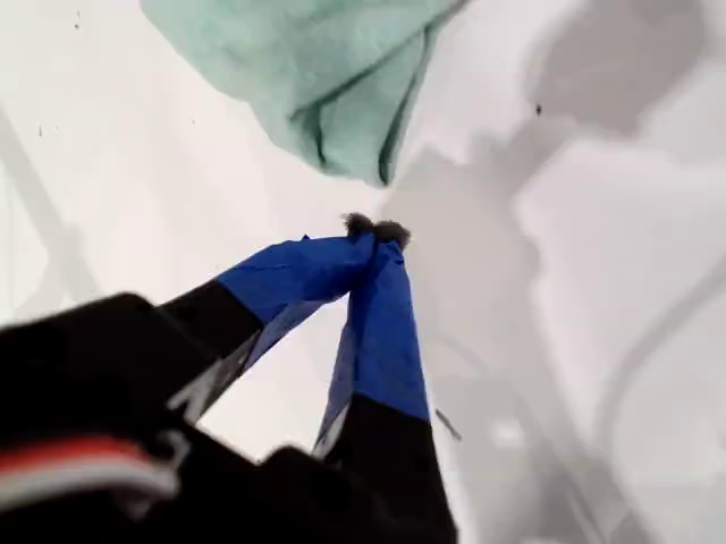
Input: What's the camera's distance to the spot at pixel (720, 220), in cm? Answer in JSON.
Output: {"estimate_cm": 17.9}
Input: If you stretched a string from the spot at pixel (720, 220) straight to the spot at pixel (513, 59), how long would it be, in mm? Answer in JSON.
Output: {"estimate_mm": 91}
